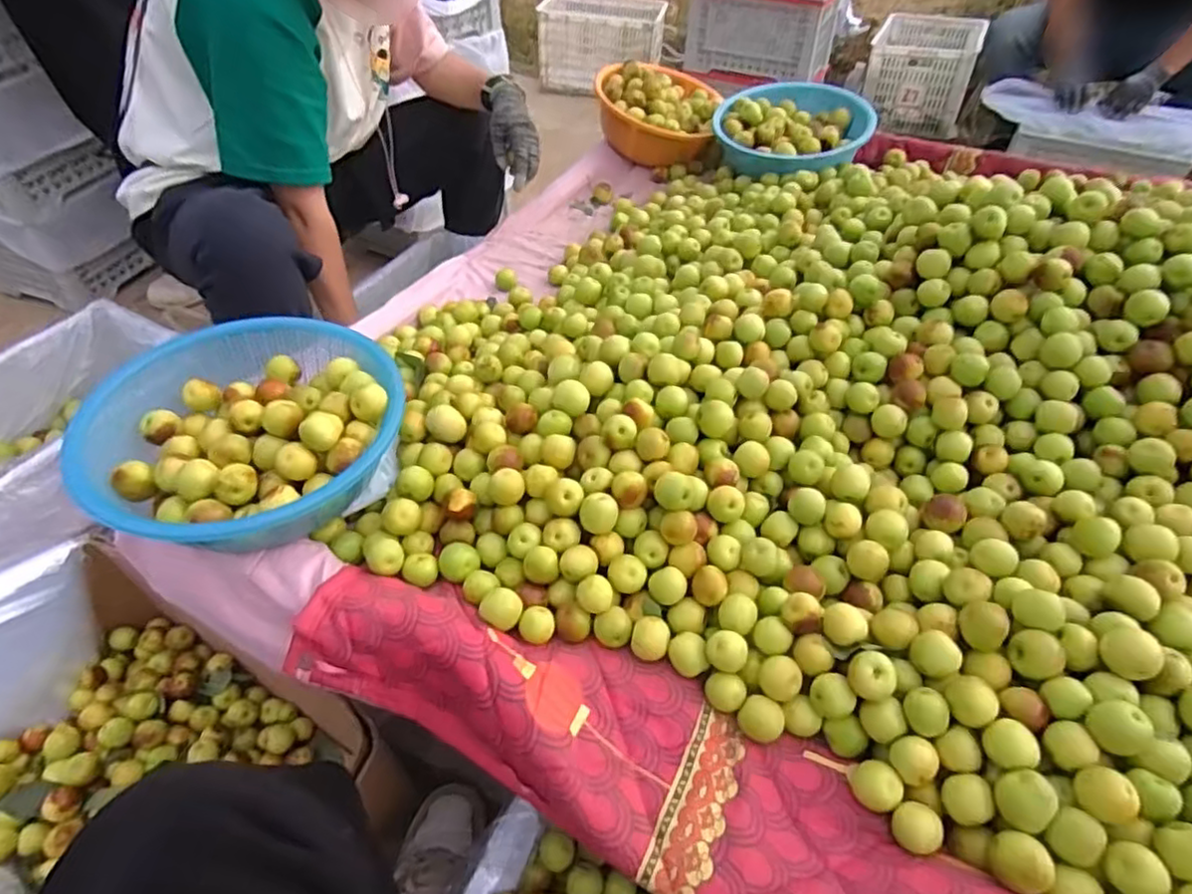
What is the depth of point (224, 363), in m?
0.58
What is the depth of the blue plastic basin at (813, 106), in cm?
115.4
